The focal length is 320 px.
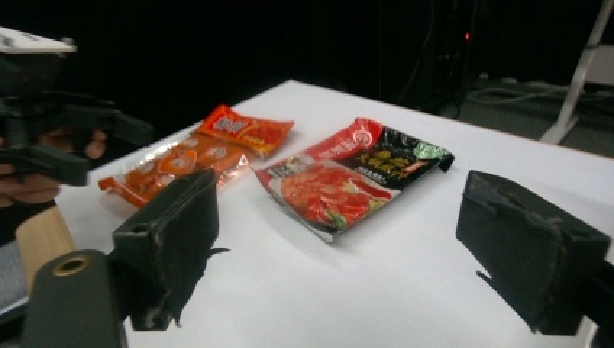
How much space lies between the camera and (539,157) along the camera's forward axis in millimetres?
387

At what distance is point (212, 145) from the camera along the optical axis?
1.588ft

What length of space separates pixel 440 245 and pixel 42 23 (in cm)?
105.8

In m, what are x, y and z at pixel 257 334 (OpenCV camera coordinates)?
(-0.040, 0.131, 0.256)

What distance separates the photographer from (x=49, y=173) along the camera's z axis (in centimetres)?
23.3

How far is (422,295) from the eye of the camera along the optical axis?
26.4 centimetres

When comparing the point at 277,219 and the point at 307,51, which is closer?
the point at 277,219

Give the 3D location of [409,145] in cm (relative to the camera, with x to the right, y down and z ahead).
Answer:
(13.3, -3.6, 40.6)

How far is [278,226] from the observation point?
13.85 inches

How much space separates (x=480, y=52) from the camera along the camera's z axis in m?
1.95

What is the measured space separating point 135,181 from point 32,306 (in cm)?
42.3

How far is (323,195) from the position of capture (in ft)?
1.07

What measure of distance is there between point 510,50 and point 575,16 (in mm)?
313

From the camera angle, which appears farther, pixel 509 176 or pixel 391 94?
pixel 391 94

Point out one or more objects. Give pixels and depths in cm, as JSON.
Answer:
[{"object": "red-and-black sauce packet", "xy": [355, 174], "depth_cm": 36.6}, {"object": "orange packet", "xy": [174, 163], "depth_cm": 44.6}, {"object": "red packet", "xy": [248, 131], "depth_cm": 52.6}]

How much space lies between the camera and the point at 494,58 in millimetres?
1919

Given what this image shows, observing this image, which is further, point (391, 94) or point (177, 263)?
point (391, 94)

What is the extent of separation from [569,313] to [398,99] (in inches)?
64.83
